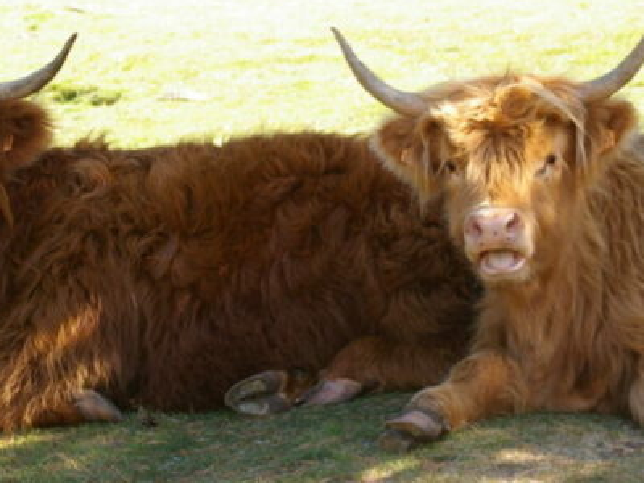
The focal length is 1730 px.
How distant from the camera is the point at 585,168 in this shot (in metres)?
6.21

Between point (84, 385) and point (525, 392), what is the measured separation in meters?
1.75

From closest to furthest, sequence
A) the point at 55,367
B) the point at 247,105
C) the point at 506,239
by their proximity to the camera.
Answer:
the point at 506,239 → the point at 55,367 → the point at 247,105

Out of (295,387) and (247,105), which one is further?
(247,105)

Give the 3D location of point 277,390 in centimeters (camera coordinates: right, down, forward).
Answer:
(-17, 58, 681)

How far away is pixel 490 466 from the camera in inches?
220

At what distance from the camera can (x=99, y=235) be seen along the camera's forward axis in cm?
709

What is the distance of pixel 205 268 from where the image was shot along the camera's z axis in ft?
22.8

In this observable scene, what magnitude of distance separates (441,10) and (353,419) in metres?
11.4

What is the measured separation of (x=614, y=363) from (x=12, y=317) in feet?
7.80

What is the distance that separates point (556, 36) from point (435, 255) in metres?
8.64

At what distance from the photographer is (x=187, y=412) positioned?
271 inches

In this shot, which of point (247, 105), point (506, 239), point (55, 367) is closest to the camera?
point (506, 239)

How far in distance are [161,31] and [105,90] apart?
2873mm

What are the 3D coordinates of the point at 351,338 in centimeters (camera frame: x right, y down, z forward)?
(12, 39, 693)

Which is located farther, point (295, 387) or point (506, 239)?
point (295, 387)

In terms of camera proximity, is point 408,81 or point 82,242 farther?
point 408,81

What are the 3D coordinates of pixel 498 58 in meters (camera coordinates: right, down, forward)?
(1.43, -1.48, 13.98)

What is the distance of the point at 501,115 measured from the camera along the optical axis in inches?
237

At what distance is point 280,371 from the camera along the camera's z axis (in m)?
6.88

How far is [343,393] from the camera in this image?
6740mm

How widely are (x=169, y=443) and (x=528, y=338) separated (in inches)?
54.1

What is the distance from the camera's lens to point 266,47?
15.8 m
